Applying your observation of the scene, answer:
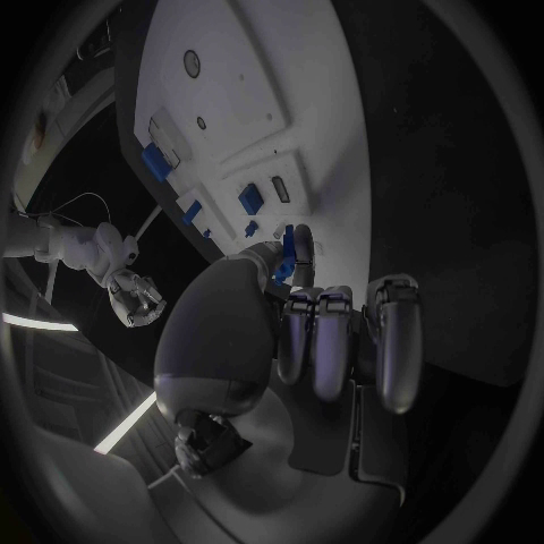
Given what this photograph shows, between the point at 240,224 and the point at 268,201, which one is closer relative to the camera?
the point at 268,201

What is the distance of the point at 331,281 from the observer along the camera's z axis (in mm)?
215

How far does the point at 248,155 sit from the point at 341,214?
102mm

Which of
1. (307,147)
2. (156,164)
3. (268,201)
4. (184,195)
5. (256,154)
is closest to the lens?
(307,147)

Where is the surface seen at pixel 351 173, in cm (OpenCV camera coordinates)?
(5.7, -5.9, 9.7)

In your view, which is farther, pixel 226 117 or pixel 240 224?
pixel 240 224

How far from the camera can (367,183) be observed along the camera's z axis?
0.094m

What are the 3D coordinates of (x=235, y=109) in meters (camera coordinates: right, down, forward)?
(-0.032, -0.106, 0.095)

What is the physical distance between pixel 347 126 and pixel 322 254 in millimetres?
125

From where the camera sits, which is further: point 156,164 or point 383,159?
point 156,164

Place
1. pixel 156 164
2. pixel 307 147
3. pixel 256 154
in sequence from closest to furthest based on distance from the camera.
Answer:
pixel 307 147, pixel 256 154, pixel 156 164

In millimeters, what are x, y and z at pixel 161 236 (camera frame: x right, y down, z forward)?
(-876, -223, 983)

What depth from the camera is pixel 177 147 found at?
157 millimetres

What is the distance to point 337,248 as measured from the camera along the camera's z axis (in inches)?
6.43

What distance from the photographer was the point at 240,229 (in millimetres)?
260

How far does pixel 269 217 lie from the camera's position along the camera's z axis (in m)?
0.193

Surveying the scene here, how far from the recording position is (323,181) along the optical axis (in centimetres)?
11.6

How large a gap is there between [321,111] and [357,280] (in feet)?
0.514

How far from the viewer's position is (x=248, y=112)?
0.306 feet

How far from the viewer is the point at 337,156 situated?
0.095m

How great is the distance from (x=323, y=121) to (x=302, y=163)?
3.4 centimetres

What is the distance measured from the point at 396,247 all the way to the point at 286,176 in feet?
0.378

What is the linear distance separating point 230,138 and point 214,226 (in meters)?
0.179
